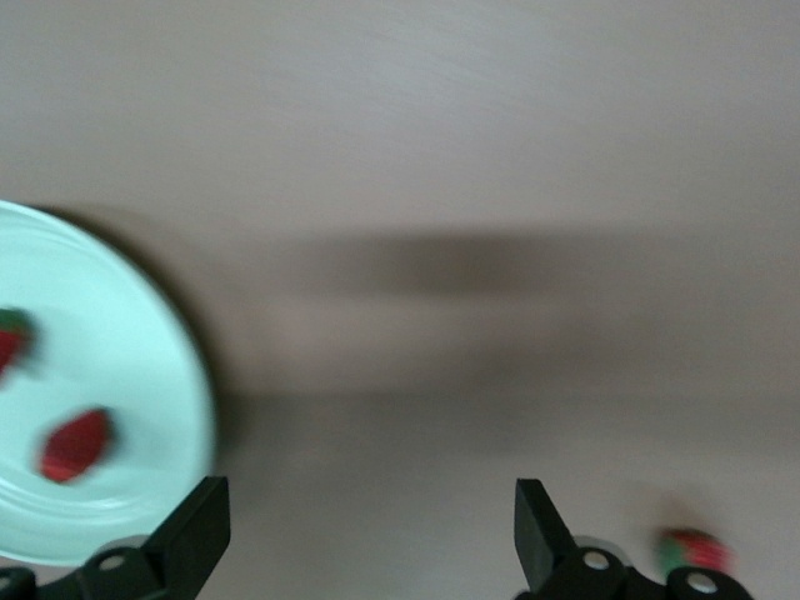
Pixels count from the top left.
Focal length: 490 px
[request] vertical offset of the lone berry seen at (694, 551) from the tool axis in the gripper's own frame?
[reply] 7.0 centimetres down in the tool frame.
[request] Fingertips to the plate seen at (124, 363): how far?
[reply] approx 16.4 centimetres
[request] Which way should the end effector shift to line up with the lone berry seen at (694, 551), left or right?
[reply] Confirmed: right.
[request] If the hand keeps moving straight where it points, how far until the fingertips are level with the lone berry seen at (694, 551)?
[reply] Looks like 7.4 centimetres.
